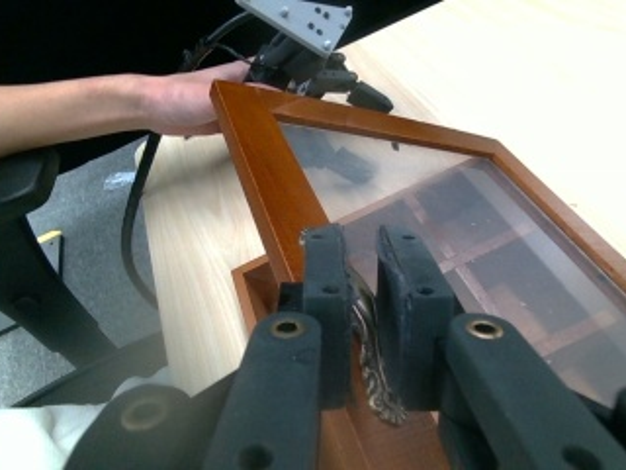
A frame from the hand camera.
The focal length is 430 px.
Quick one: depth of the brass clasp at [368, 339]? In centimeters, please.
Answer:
Around 10.0 centimeters.
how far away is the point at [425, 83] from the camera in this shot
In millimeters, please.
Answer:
Around 431 millimeters.
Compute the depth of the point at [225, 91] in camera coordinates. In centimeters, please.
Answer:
Roughly 22.4 centimeters.
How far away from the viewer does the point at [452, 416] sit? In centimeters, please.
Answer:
About 7.4 centimeters.
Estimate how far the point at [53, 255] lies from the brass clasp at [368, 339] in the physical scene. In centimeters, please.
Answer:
Roughly 159.2 centimeters.
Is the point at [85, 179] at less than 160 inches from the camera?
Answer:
Yes.
